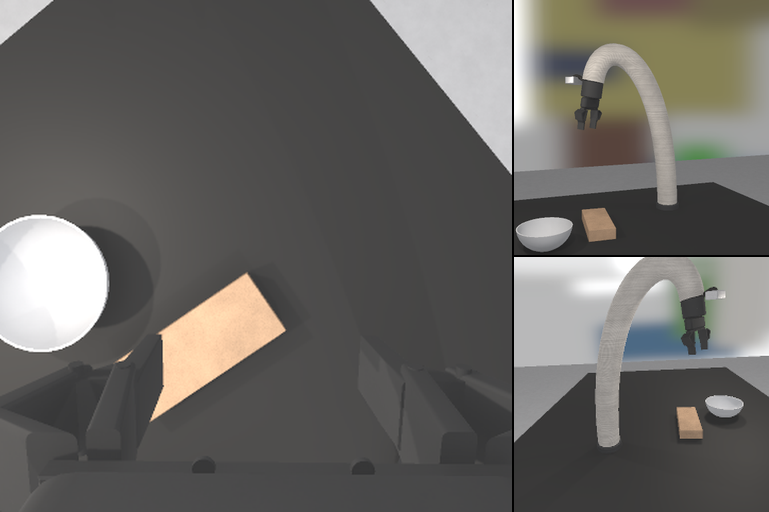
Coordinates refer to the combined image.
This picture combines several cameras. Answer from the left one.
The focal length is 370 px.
Could you tell me how far apart the bowl at x=40, y=283 and the box at x=214, y=339 really are? Tell me briefly.
Answer:
Roughly 24.3cm in a straight line.
What depth does the camera see the box at x=214, y=339 at? Tell me briefly.
Answer:
Approximately 44.2cm.
How much distance separates the camera from the bowl at x=40, y=283? Tell me briefly.
Answer:
About 47.0cm.
In this picture, how far from the camera is the spot at x=497, y=66? Tell me briefly.
Answer:
116.1cm.
